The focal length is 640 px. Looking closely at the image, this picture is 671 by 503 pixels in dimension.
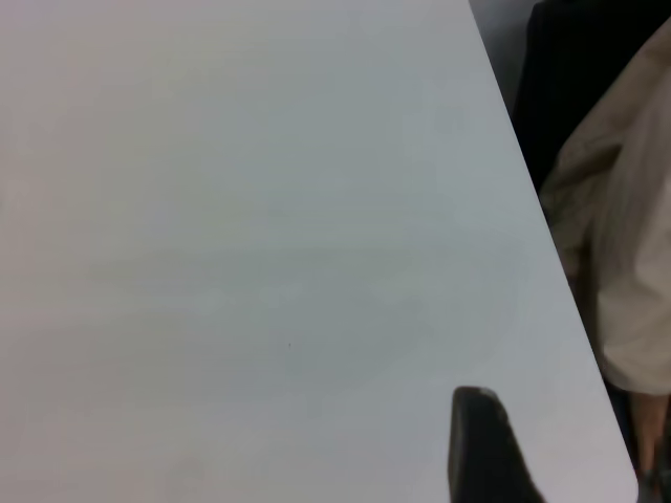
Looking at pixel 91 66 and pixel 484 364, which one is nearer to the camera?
pixel 484 364

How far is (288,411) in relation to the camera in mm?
483

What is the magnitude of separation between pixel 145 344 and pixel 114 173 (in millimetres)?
177

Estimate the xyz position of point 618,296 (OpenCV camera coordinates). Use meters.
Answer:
(0.336, 0.046, 0.750)

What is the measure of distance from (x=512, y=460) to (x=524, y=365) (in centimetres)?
44.0

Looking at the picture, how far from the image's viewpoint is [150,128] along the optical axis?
0.621m

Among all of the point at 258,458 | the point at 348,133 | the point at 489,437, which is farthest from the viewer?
the point at 348,133

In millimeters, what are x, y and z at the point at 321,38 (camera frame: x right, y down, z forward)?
(-9, -239, 699)

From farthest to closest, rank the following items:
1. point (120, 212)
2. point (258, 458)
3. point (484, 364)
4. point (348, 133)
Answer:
point (348, 133)
point (120, 212)
point (484, 364)
point (258, 458)

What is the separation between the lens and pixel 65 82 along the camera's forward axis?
25.43 inches

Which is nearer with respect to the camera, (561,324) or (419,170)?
(561,324)

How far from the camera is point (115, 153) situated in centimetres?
60.3

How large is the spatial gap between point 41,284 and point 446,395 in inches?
13.35

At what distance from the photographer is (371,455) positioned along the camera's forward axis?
0.469 m

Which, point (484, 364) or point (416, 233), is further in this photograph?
point (416, 233)

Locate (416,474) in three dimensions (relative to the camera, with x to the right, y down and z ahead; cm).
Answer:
(6.3, 15.8, 46.4)

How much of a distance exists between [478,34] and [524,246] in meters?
0.280

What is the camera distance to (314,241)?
22.17 inches

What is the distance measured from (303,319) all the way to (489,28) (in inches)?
31.29

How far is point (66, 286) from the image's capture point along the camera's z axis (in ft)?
1.732

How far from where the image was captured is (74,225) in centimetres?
55.9

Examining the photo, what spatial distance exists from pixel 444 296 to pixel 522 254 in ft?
0.283

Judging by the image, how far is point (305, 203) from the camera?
58.4 centimetres
